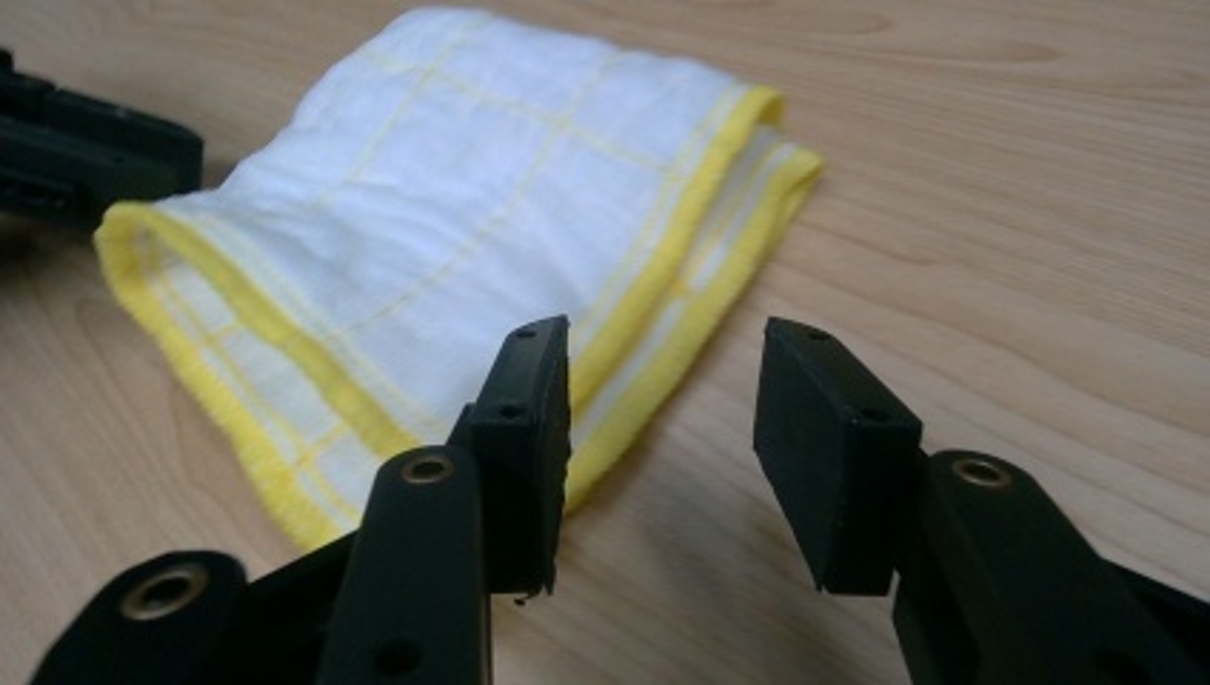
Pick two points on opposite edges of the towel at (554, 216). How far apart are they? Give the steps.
Actual size ≈ 14.7 cm
Opposite edges: (230, 432), (751, 86)
Size in pixels = √((751 - 230)² + (432 - 86)²) = 625 px
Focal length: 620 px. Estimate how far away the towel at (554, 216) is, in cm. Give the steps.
Depth = focal length × actual size / size in pixels = 620 × 14.7 / 625 = 14.6 cm
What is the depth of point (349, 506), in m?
0.103
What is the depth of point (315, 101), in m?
0.182
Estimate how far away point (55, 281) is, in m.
0.199
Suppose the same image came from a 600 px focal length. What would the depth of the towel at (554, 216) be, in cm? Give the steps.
Depth = focal length × actual size / size in pixels = 600 × 14.7 / 625 = 14.1 cm
